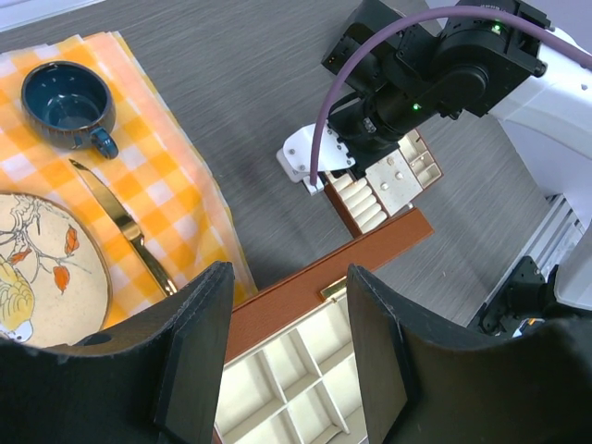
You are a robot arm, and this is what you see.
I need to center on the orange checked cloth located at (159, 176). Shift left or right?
left
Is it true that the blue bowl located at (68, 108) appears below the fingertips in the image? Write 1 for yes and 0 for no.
0.
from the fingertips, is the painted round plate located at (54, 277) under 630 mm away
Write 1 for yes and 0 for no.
1
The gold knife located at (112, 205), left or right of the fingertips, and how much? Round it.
About 21 cm left.
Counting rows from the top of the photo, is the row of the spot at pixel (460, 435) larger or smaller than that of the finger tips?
The row number is larger for the spot at pixel (460, 435).
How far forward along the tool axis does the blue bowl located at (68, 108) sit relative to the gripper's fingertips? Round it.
The blue bowl located at (68, 108) is 29 cm ahead.
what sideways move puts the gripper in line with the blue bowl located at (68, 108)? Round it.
Probably 26 cm left.
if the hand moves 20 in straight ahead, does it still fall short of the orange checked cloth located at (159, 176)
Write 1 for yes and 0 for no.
0
